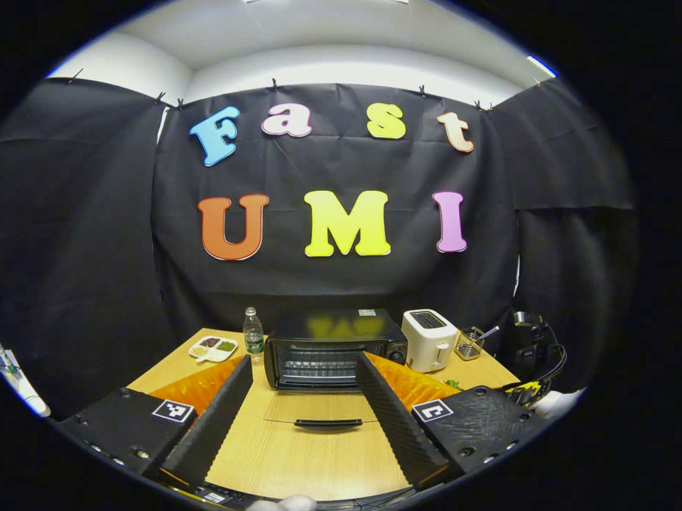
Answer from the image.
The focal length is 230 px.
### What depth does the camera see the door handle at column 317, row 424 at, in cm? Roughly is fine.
34 centimetres.

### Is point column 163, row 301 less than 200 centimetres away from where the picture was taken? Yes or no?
Yes.

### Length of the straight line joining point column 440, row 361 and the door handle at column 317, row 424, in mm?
373 millimetres.

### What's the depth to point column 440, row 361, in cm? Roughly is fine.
52 centimetres.

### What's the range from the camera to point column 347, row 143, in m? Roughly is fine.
0.84 metres.

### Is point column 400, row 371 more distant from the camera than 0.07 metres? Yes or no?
Yes.

